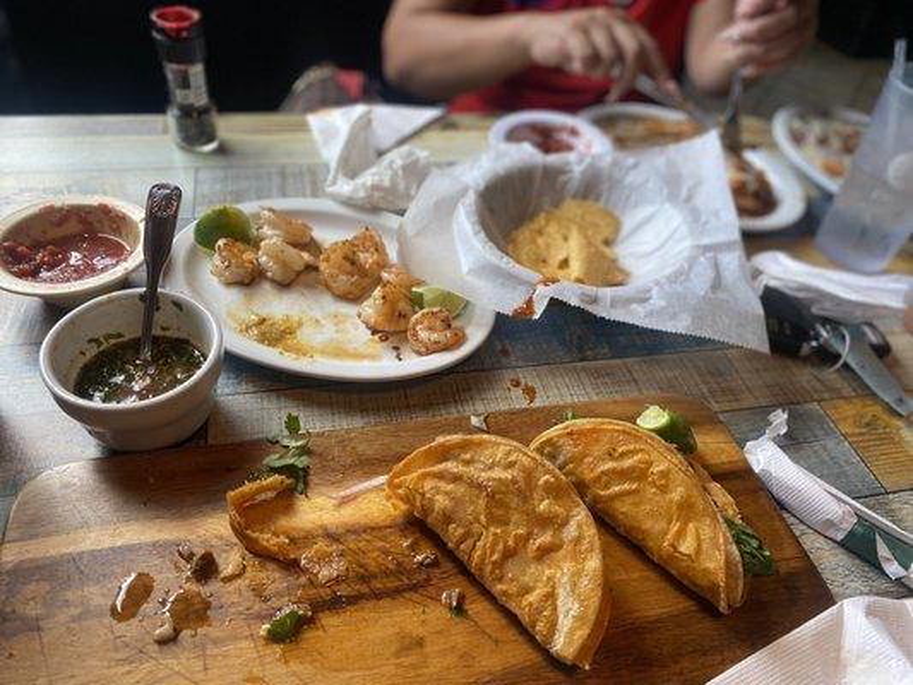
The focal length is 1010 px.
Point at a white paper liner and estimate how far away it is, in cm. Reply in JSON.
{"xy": [648, 240], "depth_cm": 81.1}
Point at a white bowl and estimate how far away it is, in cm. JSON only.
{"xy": [148, 411], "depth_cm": 55.3}
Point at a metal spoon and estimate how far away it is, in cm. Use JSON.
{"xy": [156, 252], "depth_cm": 61.7}
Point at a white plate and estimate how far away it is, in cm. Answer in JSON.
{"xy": [316, 303], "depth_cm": 70.2}
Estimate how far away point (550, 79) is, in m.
1.044
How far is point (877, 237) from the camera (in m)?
0.808
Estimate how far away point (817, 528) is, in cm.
60.8
